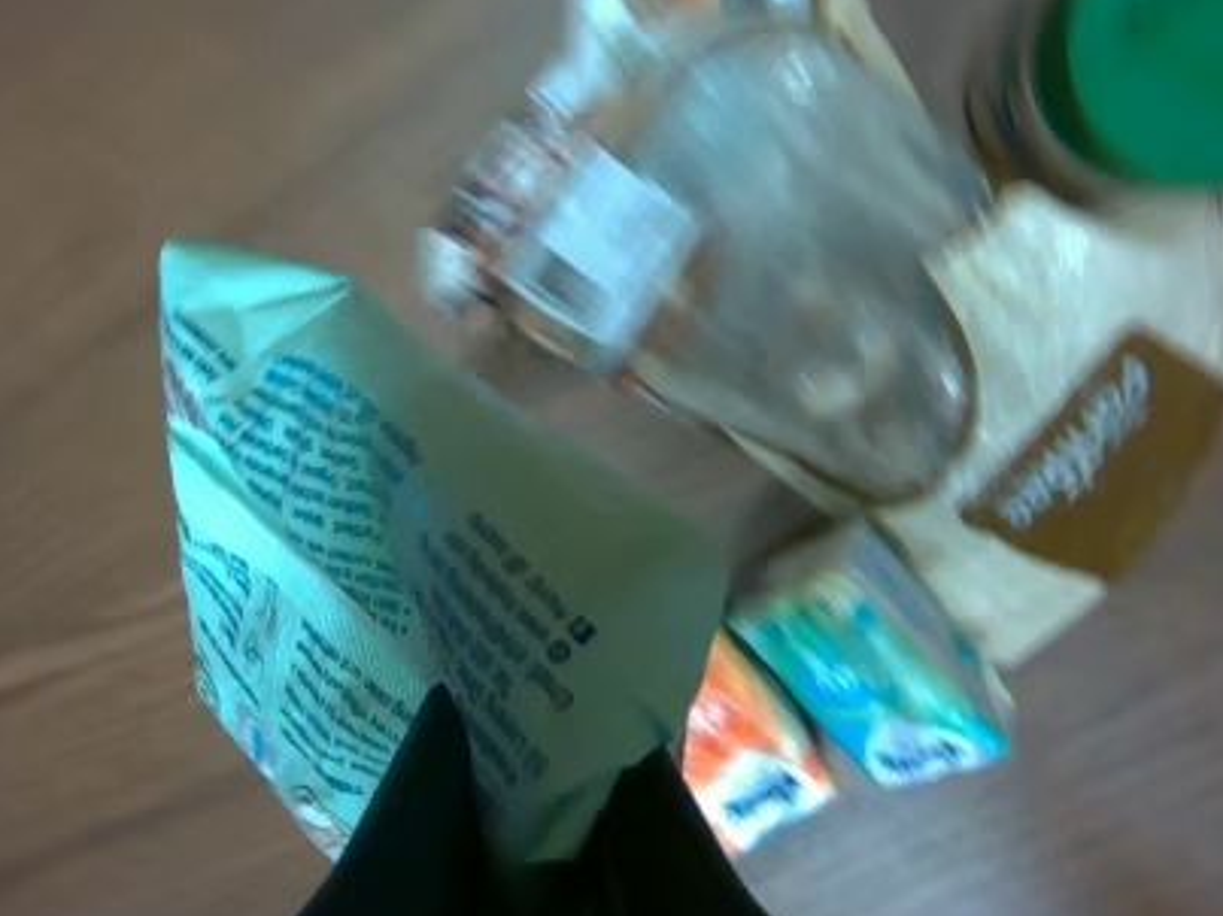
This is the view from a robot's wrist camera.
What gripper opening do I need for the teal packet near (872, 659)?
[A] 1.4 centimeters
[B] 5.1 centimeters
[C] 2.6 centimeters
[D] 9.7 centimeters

[B] 5.1 centimeters

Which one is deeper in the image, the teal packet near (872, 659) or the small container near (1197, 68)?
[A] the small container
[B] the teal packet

[B] the teal packet

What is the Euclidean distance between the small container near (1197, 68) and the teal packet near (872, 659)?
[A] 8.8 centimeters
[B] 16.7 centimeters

[B] 16.7 centimeters

